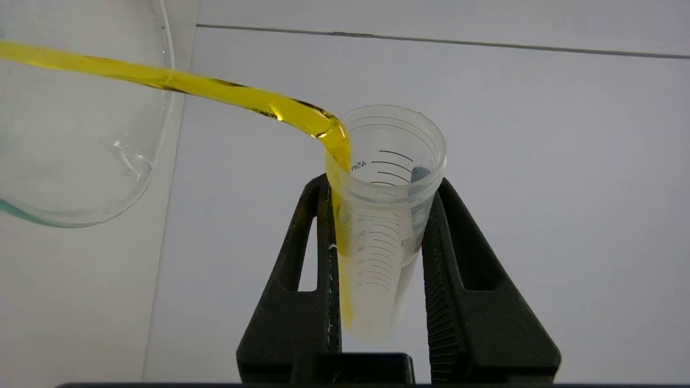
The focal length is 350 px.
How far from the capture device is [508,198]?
35.8cm

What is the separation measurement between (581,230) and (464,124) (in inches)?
6.29

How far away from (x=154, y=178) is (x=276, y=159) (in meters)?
0.112

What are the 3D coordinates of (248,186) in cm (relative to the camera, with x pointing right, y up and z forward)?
(-9.9, 1.2, 35.1)

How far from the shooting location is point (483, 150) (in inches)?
14.45

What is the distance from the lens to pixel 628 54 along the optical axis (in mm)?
393

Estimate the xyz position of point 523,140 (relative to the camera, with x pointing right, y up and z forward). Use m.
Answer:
(0.186, 0.061, 0.370)

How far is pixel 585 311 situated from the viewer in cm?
33.8

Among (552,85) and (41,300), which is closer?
(41,300)

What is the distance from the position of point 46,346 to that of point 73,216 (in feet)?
0.250

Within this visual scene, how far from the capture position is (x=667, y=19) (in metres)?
0.399

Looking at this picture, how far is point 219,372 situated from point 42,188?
210mm

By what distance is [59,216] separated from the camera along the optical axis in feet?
0.676

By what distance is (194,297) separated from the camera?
1.075ft

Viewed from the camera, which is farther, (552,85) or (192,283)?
(552,85)

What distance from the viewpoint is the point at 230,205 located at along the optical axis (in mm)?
346

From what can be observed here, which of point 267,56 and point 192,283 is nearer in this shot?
point 192,283
